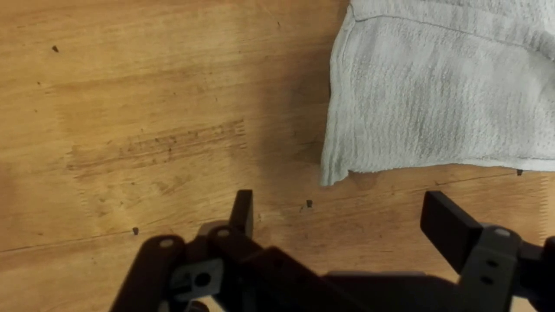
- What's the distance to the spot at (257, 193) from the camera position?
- It's 244 mm away.
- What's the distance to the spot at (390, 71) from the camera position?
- It's 209 mm away.
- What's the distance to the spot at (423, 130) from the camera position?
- It's 212 mm away.
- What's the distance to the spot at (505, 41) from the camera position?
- It's 208 mm away.
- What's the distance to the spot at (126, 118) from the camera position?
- It's 233 mm away.
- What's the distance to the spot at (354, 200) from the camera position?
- It's 244 mm away.
